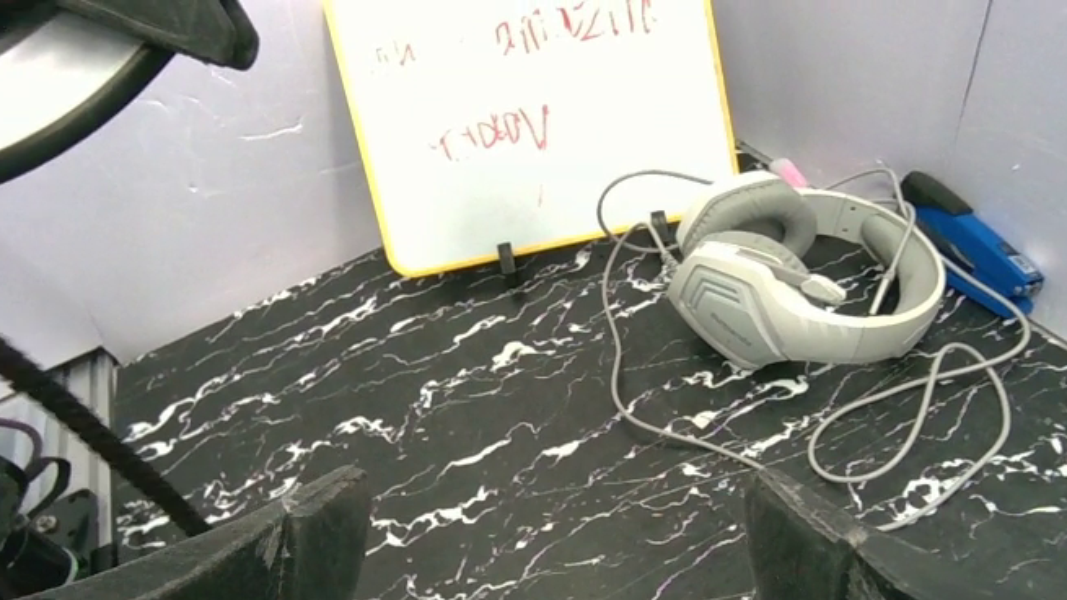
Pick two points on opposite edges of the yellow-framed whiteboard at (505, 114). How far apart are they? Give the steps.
Physical size ≈ 34.7 cm
Edge pixels: (359, 140), (721, 76)
Size in pixels = √((721 - 359)² + (140 - 76)²) = 368 px
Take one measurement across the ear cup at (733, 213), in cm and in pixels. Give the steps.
Physical size ≈ 10.8 cm
Edge pixels: (688, 212), (815, 216)
Size in pixels = √((815 - 688)² + (216 - 212)²) = 127 px
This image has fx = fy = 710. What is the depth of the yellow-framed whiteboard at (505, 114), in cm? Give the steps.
Distance = focal length · physical size / size in pixels = 710 · 34.7 / 368 = 66.9 cm
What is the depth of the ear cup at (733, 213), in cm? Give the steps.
Distance = focal length · physical size / size in pixels = 710 · 10.8 / 127 = 60.4 cm
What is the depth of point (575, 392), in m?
0.58
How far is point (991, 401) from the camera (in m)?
0.50
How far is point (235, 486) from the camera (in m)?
0.58
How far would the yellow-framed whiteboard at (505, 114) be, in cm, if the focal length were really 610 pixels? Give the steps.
Distance = focal length · physical size / size in pixels = 610 · 34.7 / 368 = 57.5 cm
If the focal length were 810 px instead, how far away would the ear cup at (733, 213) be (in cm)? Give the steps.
Distance = focal length · physical size / size in pixels = 810 · 10.8 / 127 = 68.9 cm
